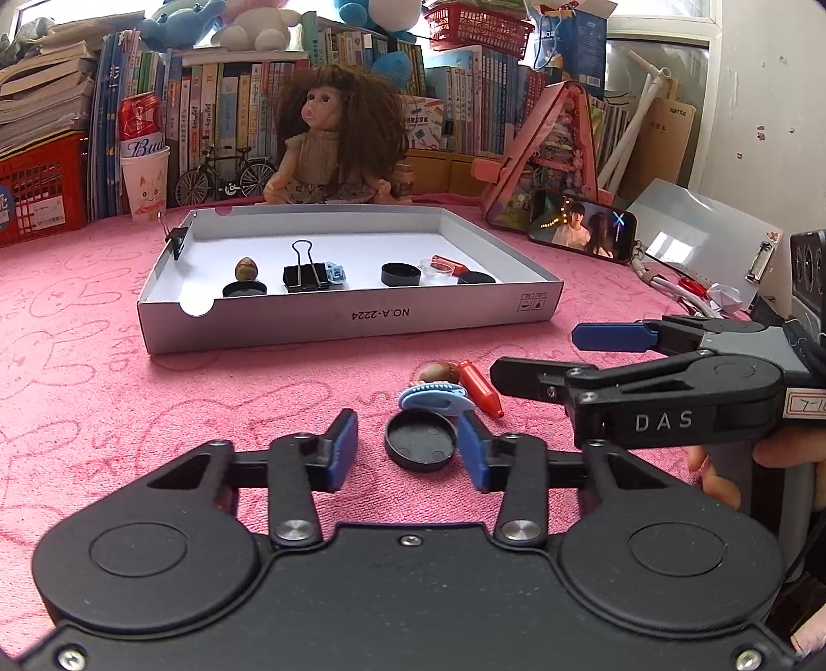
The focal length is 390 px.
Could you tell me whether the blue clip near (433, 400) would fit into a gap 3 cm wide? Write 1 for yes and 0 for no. 1
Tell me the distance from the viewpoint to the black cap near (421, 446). 16.6 cm
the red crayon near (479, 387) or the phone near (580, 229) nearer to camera the red crayon
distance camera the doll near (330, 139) 48.6 cm
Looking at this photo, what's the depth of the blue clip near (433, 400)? 17.7 cm
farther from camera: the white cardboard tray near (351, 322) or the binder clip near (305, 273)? the binder clip
